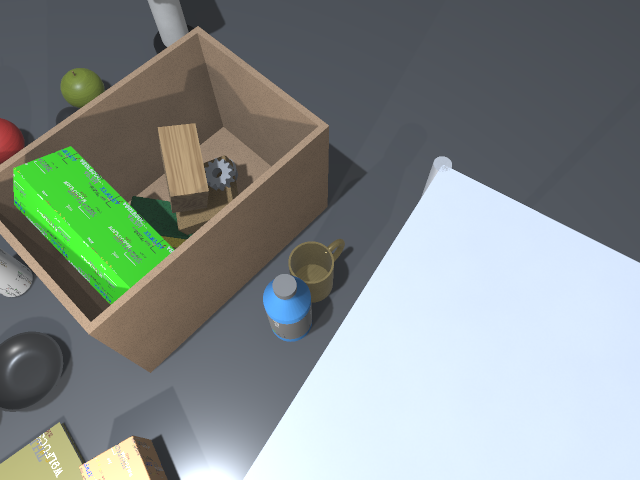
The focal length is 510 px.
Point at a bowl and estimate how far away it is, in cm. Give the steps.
Location: (28, 370)
Endpoints: (31, 332), (31, 407)
Span in the image = 407 - 332 = 75 px
True span: about 10.7 cm
Distance from the camera = focal length * true span / span in the image = 510 * 10.7 / 75 = 72.8 cm
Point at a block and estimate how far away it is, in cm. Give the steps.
Location: (183, 167)
Endpoints: (176, 125), (191, 209)
Span in the image = sqrt((191 - 176)^2 + (209 - 125)^2) = 85 px
True span: about 11.9 cm
Distance from the camera = focal length * true span / span in the image = 510 * 11.9 / 85 = 71.4 cm
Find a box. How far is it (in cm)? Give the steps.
Location: (88, 222)
Endpoints: (31, 161), (142, 277)
Span in the image = sqrt((142 - 31)^2 + (277 - 161)^2) = 161 px
True span: about 19.6 cm
Distance from the camera = focal length * true span / span in the image = 510 * 19.6 / 161 = 62.1 cm
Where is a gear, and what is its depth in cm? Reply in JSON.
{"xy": [223, 178], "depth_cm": 74.7}
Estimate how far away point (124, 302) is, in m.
0.570
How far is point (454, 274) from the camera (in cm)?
23.2
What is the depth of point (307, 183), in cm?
74.0
